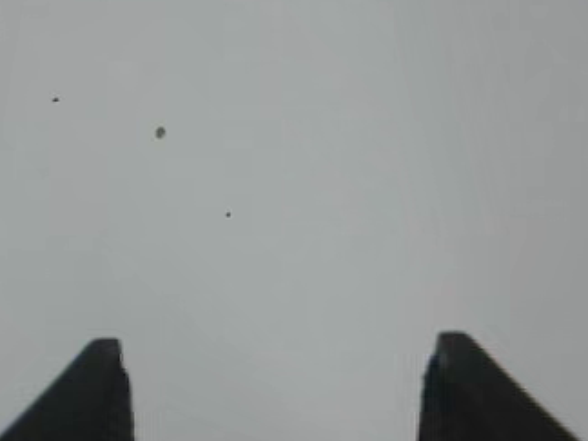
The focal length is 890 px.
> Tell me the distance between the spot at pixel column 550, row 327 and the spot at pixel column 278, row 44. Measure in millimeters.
The actual distance between the spot at pixel column 550, row 327 and the spot at pixel column 278, row 44 is close to 209 millimeters.
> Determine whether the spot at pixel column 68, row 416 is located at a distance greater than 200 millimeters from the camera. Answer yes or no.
no
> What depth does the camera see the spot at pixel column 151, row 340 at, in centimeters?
The camera sees the spot at pixel column 151, row 340 at a depth of 43.8 centimeters.
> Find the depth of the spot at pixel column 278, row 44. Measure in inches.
The estimated depth of the spot at pixel column 278, row 44 from the camera is 19.5 inches.
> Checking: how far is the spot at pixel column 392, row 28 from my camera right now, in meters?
From where the picture was taken, the spot at pixel column 392, row 28 is about 0.504 meters away.
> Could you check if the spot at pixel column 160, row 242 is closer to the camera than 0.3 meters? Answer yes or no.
no
